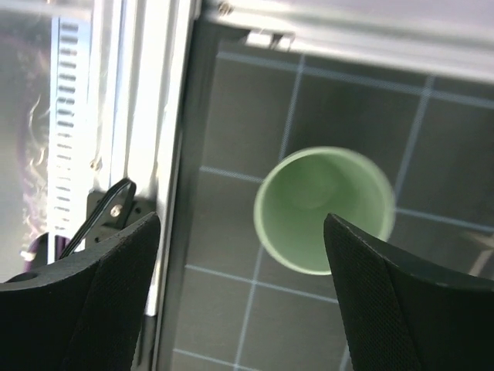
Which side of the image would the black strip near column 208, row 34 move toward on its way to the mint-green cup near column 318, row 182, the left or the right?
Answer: right
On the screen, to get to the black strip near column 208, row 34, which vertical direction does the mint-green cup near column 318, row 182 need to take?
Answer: up
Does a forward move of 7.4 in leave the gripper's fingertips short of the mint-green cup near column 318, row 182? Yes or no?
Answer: no
